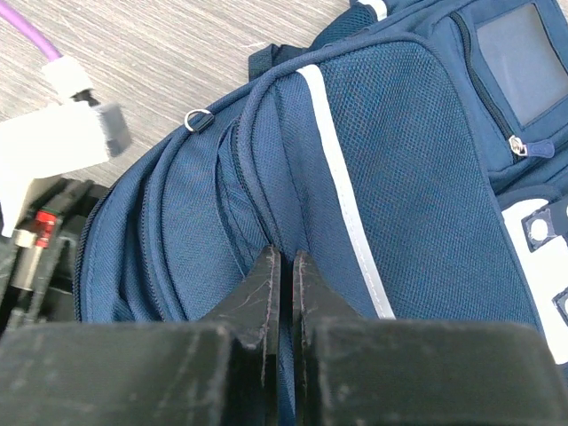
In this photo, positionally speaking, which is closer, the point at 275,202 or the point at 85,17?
the point at 275,202

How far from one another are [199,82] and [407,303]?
331 millimetres

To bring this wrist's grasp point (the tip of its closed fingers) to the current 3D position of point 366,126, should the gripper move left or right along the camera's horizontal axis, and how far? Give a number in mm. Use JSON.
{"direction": "right", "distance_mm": 33}

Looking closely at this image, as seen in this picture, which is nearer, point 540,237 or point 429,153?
point 429,153

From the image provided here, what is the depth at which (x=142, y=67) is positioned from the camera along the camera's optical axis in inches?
16.02

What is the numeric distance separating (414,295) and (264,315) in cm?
10.4

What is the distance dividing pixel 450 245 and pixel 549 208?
0.135 m

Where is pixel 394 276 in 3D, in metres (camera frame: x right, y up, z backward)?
(0.048, -0.027, -0.163)

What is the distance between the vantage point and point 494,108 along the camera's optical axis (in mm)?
262

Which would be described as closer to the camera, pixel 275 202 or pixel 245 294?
pixel 245 294

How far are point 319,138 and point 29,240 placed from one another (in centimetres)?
14.7

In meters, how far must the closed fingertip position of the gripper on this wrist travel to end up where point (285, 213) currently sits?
0.019

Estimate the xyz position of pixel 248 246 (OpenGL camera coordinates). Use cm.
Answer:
(-1.3, -1.2, -14.5)

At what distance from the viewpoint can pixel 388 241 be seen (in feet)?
0.535

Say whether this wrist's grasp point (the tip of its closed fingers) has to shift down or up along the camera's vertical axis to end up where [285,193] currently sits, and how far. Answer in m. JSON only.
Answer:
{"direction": "up", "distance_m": 0.024}

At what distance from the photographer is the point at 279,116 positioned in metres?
0.150

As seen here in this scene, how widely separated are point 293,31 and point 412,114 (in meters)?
0.290

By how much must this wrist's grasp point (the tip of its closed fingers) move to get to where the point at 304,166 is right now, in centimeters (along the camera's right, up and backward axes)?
(0.7, 3.6, -0.2)

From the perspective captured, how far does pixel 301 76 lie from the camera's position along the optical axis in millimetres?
152

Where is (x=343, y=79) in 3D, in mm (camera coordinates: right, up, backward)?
(24, 54, -155)

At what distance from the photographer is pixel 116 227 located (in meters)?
0.154

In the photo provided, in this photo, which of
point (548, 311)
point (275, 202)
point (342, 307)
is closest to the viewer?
point (342, 307)

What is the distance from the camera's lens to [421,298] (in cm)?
16.5

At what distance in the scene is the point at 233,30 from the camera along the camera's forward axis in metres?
0.410

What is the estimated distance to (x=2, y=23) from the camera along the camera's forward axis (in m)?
0.414

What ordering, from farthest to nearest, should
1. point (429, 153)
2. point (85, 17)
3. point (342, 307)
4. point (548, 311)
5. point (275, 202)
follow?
point (85, 17) → point (548, 311) → point (429, 153) → point (275, 202) → point (342, 307)

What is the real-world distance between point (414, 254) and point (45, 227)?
18.0 cm
